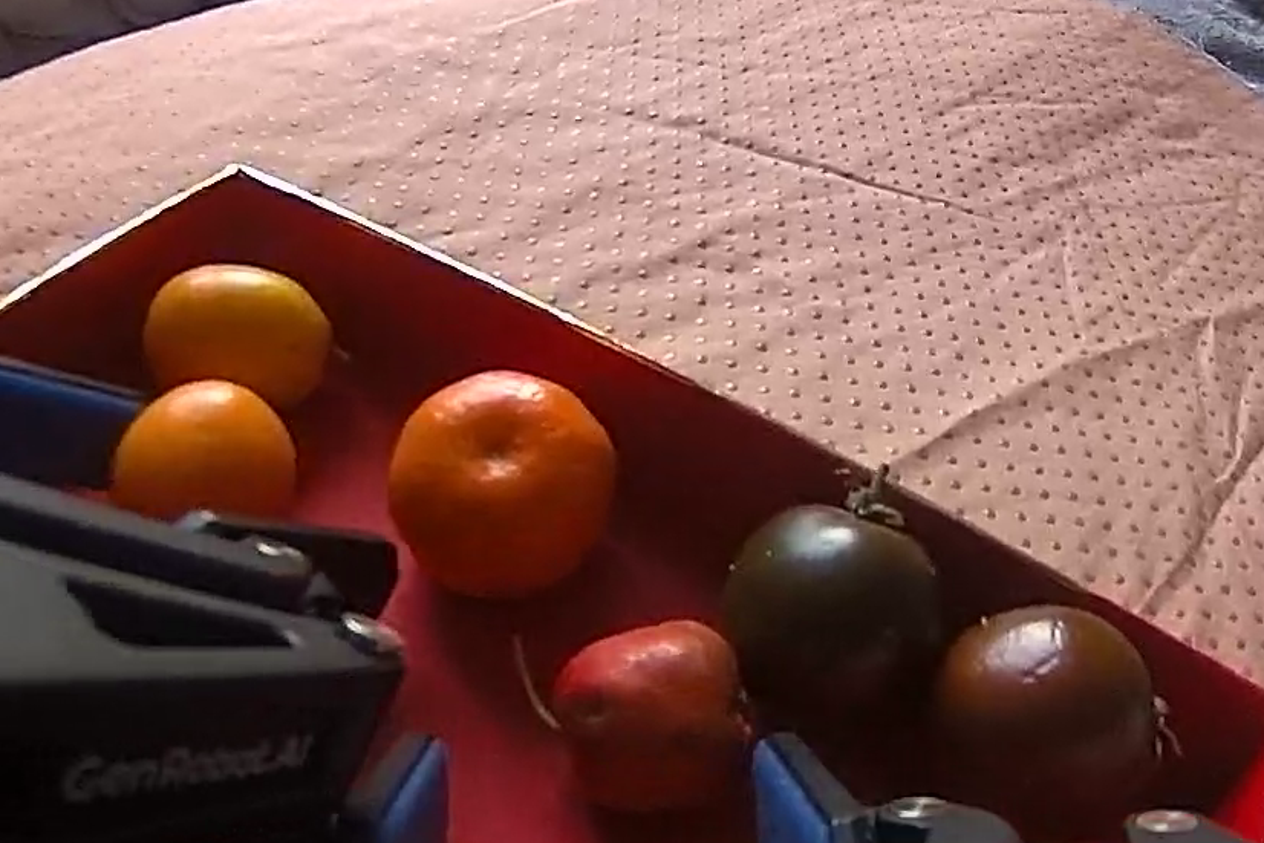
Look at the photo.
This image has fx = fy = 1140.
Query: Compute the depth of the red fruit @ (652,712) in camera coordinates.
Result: 16.6 centimetres, roughly.
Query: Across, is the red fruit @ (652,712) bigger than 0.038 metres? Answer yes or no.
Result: No
